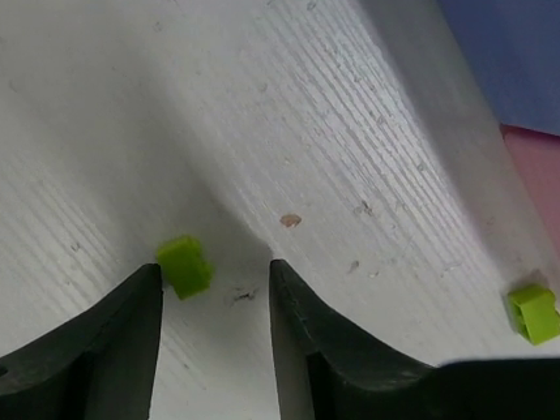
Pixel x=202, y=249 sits 5.9 inches from the camera.
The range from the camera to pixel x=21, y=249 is 5.6 inches.
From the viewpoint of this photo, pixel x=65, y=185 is 5.5 inches away.
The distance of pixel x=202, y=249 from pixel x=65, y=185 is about 1.7 inches.
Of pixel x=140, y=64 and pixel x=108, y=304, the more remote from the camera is pixel x=140, y=64.
